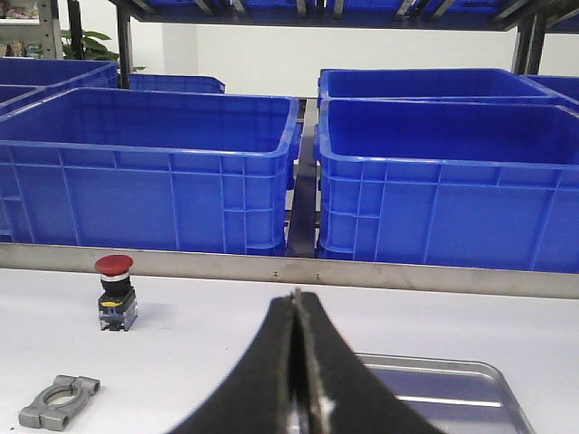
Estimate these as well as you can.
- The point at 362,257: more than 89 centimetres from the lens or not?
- no
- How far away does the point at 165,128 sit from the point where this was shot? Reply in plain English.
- From where the picture was taken, the point at 165,128 is about 84.3 centimetres away.
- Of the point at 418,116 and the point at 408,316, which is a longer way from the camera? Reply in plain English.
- When the point at 418,116 and the point at 408,316 are compared by camera distance, the farther is the point at 418,116.
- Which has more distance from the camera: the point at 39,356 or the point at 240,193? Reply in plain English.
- Measured from the camera, the farther of the point at 240,193 and the point at 39,356 is the point at 240,193.
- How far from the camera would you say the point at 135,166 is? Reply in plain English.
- Along the camera's viewing axis, the point at 135,166 is 55.8 centimetres out.
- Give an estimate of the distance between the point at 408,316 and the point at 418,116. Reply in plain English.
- Measured point to point, the point at 408,316 and the point at 418,116 are 40.6 centimetres apart.
